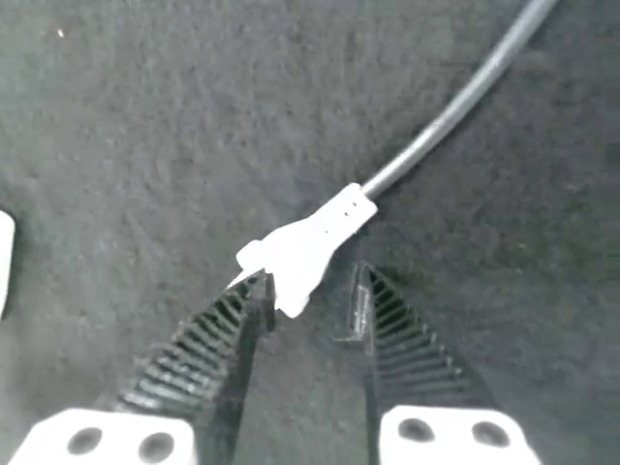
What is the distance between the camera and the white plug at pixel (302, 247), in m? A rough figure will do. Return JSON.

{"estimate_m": 0.12}

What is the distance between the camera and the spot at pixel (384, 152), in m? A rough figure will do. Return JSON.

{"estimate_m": 0.11}

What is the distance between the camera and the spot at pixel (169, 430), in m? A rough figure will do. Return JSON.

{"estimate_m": 0.07}

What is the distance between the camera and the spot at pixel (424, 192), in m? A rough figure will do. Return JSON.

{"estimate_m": 0.11}

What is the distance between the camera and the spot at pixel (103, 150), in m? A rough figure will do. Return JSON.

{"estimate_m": 0.14}

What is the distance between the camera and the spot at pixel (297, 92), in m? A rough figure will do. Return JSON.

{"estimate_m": 0.12}

